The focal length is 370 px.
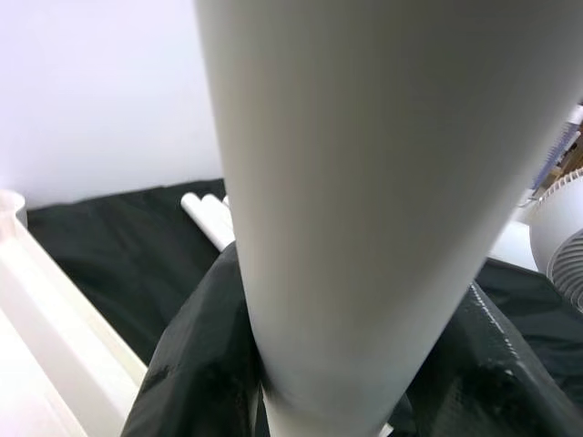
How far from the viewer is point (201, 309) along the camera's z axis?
0.06 m

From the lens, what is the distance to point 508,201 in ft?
0.17

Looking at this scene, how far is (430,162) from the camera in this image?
0.146ft

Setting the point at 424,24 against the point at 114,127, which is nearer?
the point at 424,24

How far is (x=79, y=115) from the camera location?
1.503 ft

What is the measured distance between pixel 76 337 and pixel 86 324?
0.02m

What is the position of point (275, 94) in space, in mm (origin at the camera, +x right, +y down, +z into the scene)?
(-2, -15, 45)

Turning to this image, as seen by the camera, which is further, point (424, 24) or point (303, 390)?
point (303, 390)

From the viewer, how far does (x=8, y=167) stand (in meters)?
0.44

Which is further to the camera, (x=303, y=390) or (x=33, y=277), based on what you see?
(x=33, y=277)

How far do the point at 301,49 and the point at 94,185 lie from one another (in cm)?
54.9

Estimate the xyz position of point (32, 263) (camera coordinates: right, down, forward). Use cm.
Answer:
(-26.6, 4.6, 37.3)

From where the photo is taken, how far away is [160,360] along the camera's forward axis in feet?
0.20

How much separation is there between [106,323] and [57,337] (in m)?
0.04

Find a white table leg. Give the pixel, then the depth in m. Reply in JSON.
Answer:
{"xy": [354, 208], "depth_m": 0.049}

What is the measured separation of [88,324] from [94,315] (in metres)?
0.01

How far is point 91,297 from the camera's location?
0.39 metres

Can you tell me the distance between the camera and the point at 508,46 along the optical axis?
38 millimetres
